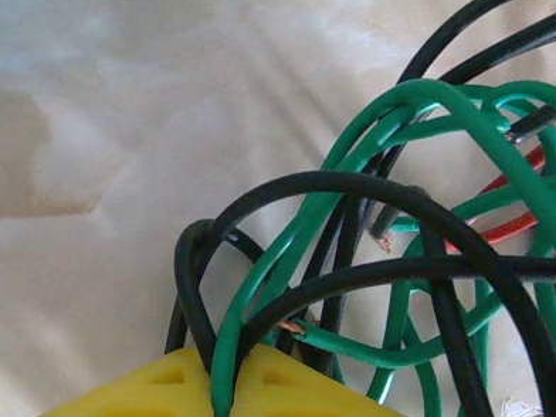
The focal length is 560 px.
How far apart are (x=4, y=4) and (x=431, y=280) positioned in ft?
0.285

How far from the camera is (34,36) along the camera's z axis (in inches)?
3.84

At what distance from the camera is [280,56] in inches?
4.63

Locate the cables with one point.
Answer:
(511, 301)

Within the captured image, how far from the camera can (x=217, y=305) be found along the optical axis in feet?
0.351

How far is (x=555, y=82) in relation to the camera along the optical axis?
14.9 cm

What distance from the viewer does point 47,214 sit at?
0.096 meters

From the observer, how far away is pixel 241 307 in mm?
88

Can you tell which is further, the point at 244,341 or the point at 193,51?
the point at 193,51

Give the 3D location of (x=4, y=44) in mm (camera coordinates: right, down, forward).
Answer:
(-50, -30, 95)

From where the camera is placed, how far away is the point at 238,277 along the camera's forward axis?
0.358 ft

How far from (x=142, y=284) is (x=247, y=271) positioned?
21 millimetres

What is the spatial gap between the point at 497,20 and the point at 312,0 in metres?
0.051

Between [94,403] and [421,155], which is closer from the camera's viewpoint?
[94,403]

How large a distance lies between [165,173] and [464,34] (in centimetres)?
8.2

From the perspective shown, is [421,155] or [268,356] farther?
[421,155]

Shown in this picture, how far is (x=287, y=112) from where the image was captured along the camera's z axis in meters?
0.117

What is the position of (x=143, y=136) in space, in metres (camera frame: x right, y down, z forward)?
(-0.026, -0.014, 0.104)
